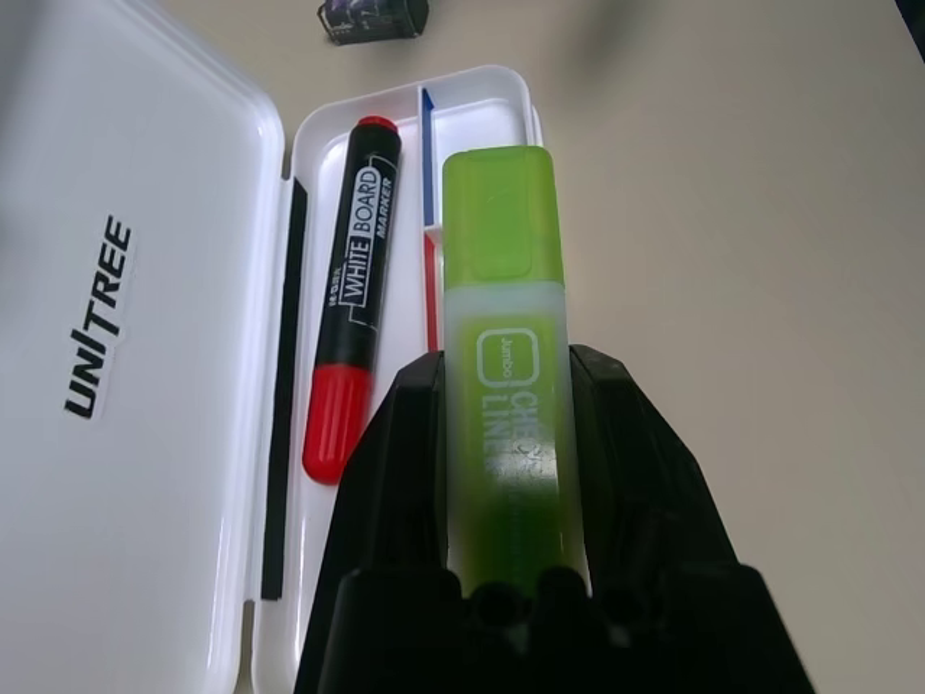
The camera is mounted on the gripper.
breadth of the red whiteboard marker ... 1.7 cm
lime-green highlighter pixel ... (502, 360)
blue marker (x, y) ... not in view
